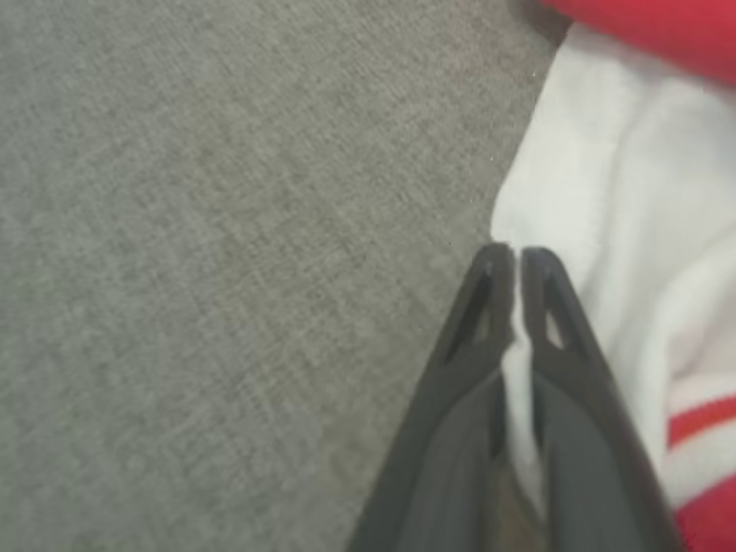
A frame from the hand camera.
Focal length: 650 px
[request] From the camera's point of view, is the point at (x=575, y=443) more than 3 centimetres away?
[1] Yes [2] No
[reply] 1
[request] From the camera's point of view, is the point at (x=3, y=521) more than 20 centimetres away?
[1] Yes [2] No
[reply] 2
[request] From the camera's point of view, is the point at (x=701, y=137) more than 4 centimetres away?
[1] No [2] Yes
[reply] 2
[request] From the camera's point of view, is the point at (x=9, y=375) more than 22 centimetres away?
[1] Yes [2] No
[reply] 2
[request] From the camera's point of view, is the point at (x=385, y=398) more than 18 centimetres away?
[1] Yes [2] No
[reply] 2
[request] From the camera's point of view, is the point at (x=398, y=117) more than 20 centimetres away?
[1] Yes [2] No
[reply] 2
